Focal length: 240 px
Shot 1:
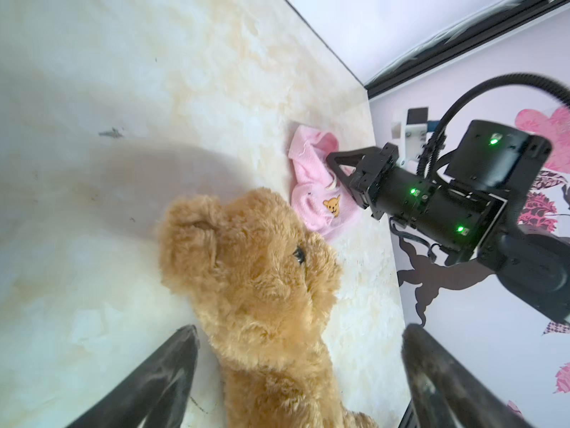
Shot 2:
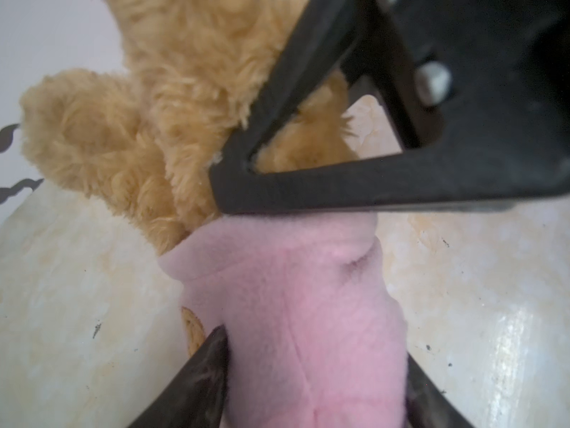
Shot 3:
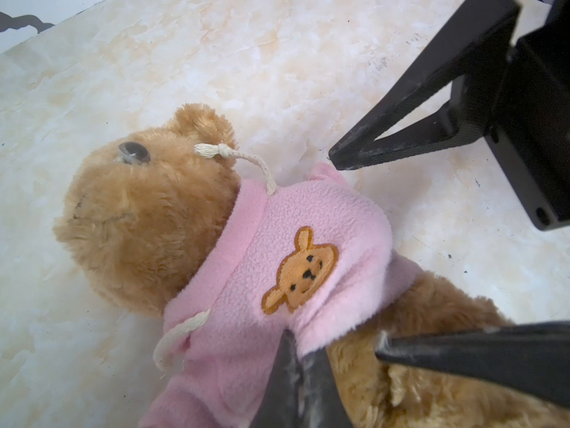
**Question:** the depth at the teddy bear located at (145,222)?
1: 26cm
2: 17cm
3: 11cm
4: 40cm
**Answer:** 3

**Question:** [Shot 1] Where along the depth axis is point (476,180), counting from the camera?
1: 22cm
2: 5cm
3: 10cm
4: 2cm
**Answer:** 1

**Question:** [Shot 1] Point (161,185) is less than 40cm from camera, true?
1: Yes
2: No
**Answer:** 1

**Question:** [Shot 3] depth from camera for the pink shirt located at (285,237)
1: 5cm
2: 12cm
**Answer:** 2

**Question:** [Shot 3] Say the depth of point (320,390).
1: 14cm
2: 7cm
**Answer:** 2

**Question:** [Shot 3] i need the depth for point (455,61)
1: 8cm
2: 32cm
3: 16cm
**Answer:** 1

